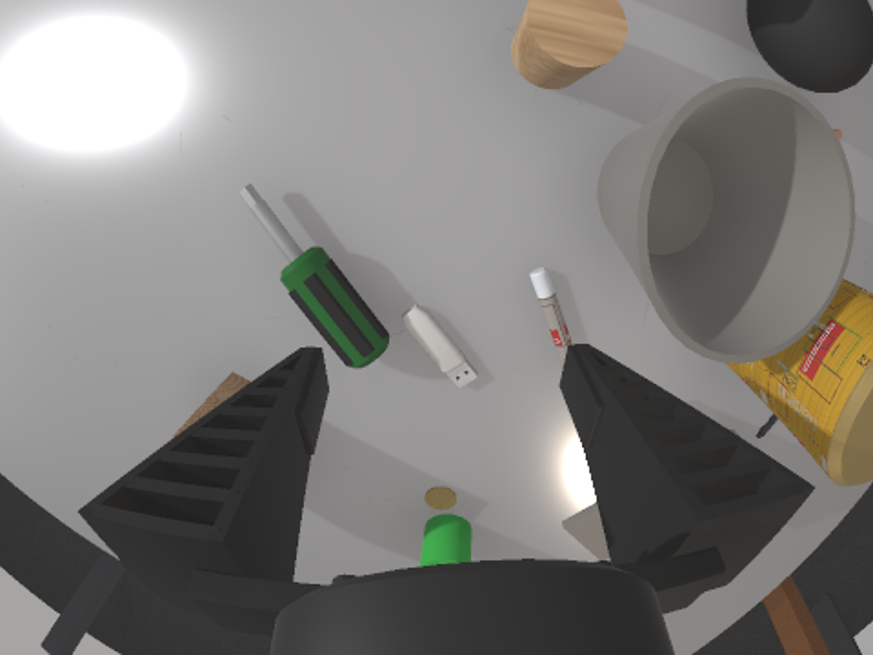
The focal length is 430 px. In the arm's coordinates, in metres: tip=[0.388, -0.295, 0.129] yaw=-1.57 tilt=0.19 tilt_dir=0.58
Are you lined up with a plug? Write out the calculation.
Plug: at (439, 346)
Going straight down, the gripper lands at: (455, 281)
Offset right in the image ≈ -0.007 m
Offset up in the image ≈ -0.031 m
Image right, in the arm's axes = (cos(yaw), sin(yaw)) = (cos(-1.57), sin(-1.57)) = (0.001, -1.000)
Image up, in the arm's axes = (-sin(yaw), cos(yaw)) = (1.000, 0.001)
Move = offset right × image right + offset up × image up = -0.007 × (0.001, -1.000) + (-0.031) × (1.000, 0.001) = (-0.031, 0.007) m
Target = tip + move = (0.388, -0.295) + (-0.031, 0.007) = (0.357, -0.288) m
Length of the move = √((-0.031)² + 0.007²) = 0.032 m
Lined up (within 0.02 m)? 0.032 ≥ 0.02, so no
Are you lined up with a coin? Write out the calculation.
Coin: at (441, 497)
Going straight down, the gripper lands at: (455, 281)
Offset right in the image ≈ -0.006 m
Offset up in the image ≈ -0.139 m
Image right, in the arm's axes = (cos(yaw), sin(yaw)) = (cos(-1.57), sin(-1.57)) = (0.001, -1.000)
Image up, in the arm's axes = (-sin(yaw), cos(yaw)) = (1.000, 0.001)
Move = offset right × image right + offset up × image up = -0.006 × (0.001, -1.000) + (-0.139) × (1.000, 0.001) = (-0.139, 0.006) m
Target = tip + move = (0.388, -0.295) + (-0.139, 0.006) = (0.249, -0.289) m
Length of the move = √((-0.139)² + 0.006²) = 0.139 m
Lined up (within 0.02 m)? 0.139 ≥ 0.02, so no
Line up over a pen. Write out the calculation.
Pen: at (551, 312)
Going straight down, the gripper lands at: (455, 281)
Offset right in the image ≈ 0.046 m
Offset up in the image ≈ -0.011 m
Image right, in the arm's axes = (cos(yaw), sin(yaw)) = (cos(-1.57), sin(-1.57)) = (0.001, -1.000)
Image up, in the arm's axes = (-sin(yaw), cos(yaw)) = (1.000, 0.001)
Move = offset right × image right + offset up × image up = 0.046 × (0.001, -1.000) + (-0.011) × (1.000, 0.001) = (-0.011, -0.046) m
Target = tip + move = (0.388, -0.295) + (-0.011, -0.046) = (0.377, -0.341) m
Length of the move = √((-0.011)² + (-0.046)²) = 0.047 m
Lined up before the move (within 0.02 m)? 0.047 ≥ 0.02, so no
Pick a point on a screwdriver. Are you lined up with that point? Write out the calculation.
Screwdriver: at (322, 293)
Going straight down, the gripper lands at: (455, 281)
Offset right in the image ≈ -0.057 m
Offset up in the image ≈ 0.001 m
Image right, in the arm's axes = (cos(yaw), sin(yaw)) = (cos(-1.57), sin(-1.57)) = (0.001, -1.000)
Image up, in the arm's axes = (-sin(yaw), cos(yaw)) = (1.000, 0.001)
Move = offset right × image right + offset up × image up = -0.057 × (0.001, -1.000) + 0.001 × (1.000, 0.001) = (0.001, 0.057) m
Target = tip + move = (0.388, -0.295) + (0.001, 0.057) = (0.389, -0.238) m
Length of the move = √(0.001² + 0.057²) = 0.057 m
Lined up (within 0.02 m)? 0.057 ≥ 0.02, so no
